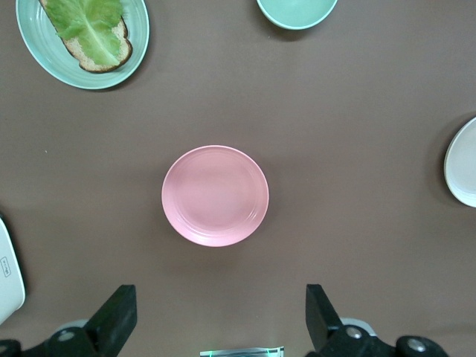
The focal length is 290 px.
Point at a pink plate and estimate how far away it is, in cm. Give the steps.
Position in the image: (216, 195)
Opposite edges: (162, 195), (268, 195)
Span in the image = 268 − 162 = 106 px
Actual span ≈ 19.7 cm
Depth = focal length × actual span / span in the image = 290 × 19.7 / 106 = 53.9 cm
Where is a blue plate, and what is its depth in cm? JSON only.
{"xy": [42, 40], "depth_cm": 46.0}
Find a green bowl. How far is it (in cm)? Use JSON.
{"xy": [288, 14], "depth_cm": 47.2}
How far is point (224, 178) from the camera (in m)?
0.549
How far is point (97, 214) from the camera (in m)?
0.555
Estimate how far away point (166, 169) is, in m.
0.540
